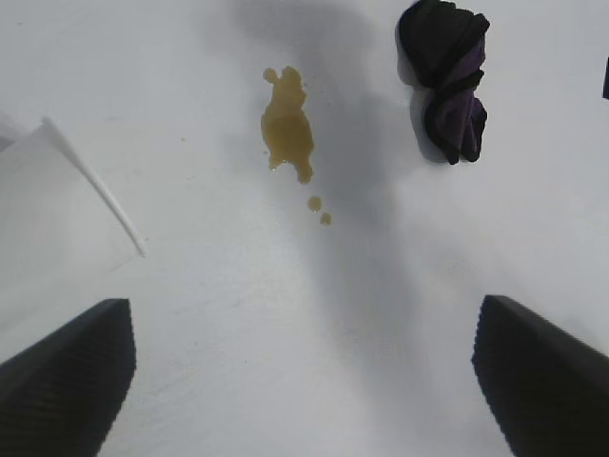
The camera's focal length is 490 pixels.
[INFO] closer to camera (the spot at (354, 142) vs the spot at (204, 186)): The spot at (204, 186).
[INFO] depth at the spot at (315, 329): 29.4 cm.
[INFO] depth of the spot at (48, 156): 22.4 cm.
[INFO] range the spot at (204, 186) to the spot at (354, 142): 11.1 cm.
